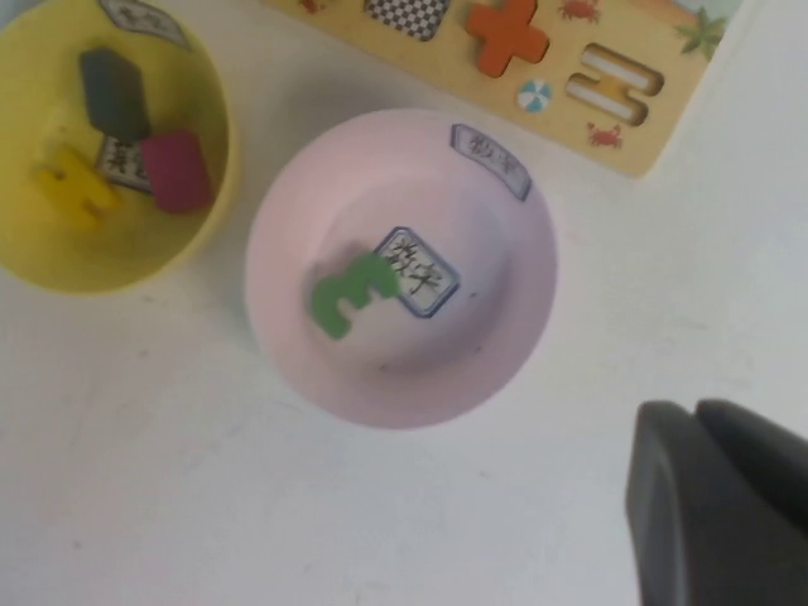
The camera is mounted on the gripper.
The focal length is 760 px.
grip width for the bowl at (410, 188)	11.7 centimeters
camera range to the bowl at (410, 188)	32.6 centimeters
